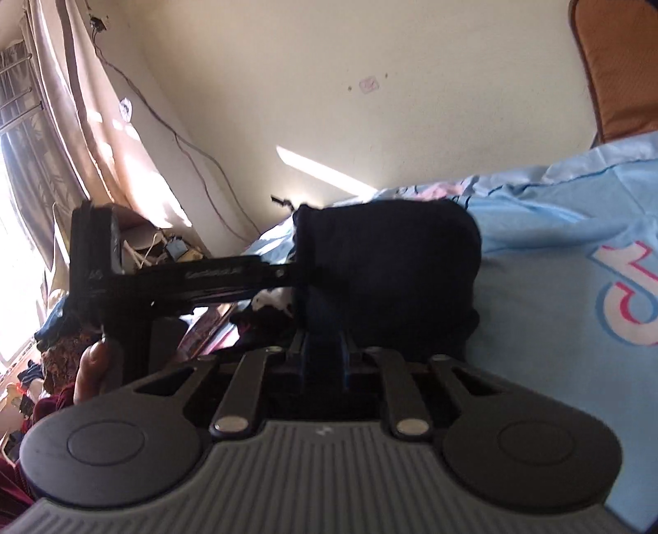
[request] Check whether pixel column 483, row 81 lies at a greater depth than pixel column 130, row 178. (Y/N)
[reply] N.
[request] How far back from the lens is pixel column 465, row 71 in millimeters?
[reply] 359 millimeters.
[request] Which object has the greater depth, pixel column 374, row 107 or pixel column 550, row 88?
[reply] Pixel column 374, row 107.
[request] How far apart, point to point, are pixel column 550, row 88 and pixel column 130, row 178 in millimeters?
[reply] 1133 millimeters.
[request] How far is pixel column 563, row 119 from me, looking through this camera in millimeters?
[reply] 308 millimeters.
